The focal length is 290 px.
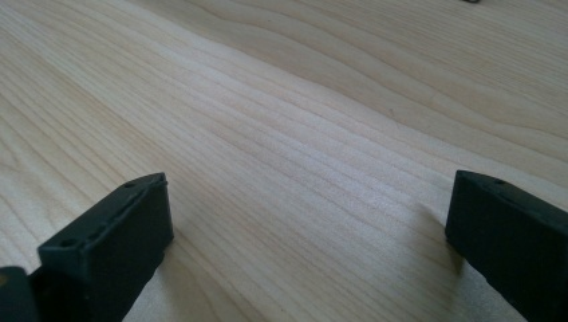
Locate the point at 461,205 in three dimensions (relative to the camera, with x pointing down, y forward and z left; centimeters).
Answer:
(1.2, 7.9, -4.9)

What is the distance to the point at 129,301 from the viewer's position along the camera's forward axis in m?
0.064

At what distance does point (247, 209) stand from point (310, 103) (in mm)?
52

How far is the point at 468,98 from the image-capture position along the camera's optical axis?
4.90 inches

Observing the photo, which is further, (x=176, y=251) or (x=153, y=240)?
(x=176, y=251)

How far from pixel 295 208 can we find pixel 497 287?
0.194 feet

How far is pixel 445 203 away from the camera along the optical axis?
0.104 metres

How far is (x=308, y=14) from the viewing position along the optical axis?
148 millimetres

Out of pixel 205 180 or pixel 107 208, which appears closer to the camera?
pixel 107 208

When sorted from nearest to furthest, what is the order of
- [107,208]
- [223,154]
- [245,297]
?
[107,208] → [245,297] → [223,154]

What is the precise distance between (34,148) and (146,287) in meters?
0.073

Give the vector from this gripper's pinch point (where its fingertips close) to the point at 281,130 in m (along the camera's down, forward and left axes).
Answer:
(-0.018, 0.004, 0.009)

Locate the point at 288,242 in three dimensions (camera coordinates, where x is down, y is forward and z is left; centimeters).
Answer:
(2.7, 9.7, -0.2)

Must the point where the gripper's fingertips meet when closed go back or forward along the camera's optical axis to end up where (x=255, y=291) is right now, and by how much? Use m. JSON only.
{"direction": "back", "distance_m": 0.022}

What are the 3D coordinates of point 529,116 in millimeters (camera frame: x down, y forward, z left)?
(-19, 121, -103)

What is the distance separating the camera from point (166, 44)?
0.138 metres

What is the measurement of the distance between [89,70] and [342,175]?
120 mm

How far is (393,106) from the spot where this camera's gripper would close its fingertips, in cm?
4.8

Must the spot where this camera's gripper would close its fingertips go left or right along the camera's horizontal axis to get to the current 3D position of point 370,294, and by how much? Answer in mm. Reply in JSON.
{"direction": "right", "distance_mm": 18}

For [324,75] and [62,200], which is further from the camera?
[324,75]

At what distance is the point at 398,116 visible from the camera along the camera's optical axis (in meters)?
0.120

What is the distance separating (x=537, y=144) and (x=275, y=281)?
0.377ft

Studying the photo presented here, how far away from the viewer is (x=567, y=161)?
111mm

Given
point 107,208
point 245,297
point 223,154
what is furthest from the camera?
point 223,154

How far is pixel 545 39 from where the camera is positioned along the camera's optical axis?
0.141m

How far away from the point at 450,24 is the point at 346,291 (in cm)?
13.8

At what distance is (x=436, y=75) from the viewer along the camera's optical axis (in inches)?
5.12
